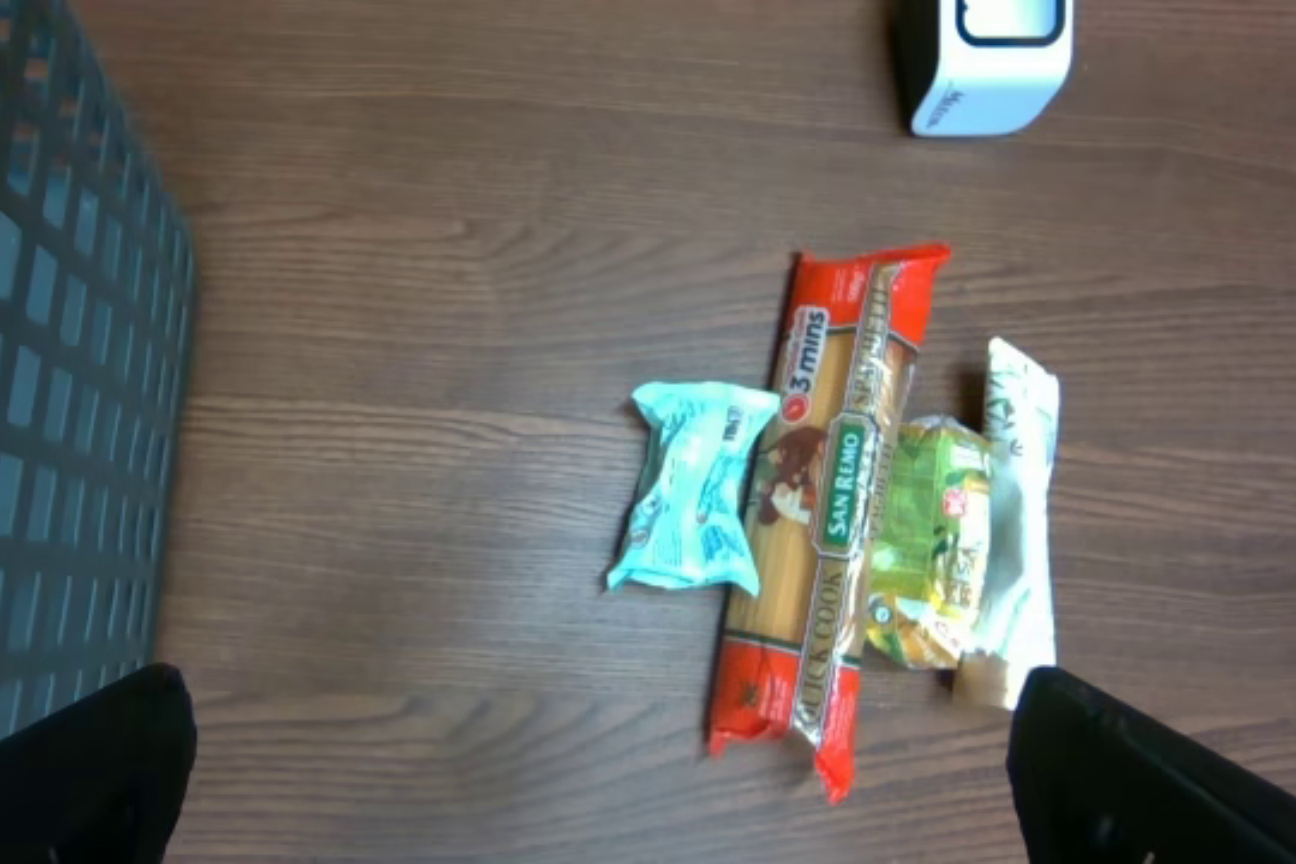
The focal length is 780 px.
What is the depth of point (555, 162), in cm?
50.3
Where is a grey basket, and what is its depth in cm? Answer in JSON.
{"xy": [6, 274], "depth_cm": 23.8}
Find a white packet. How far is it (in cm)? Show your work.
Location: (1009, 651)
Edge pixels: (1001, 706), (1036, 364)
Size in the image = sqrt((1036 - 1001)^2 + (706 - 364)^2) = 344 px
Actual size ≈ 20.1 cm
Depth = focal length * actual size / size in the image = 780 * 20.1 / 344 = 45.6 cm
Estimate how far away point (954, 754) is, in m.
0.446
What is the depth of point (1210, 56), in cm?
57.8
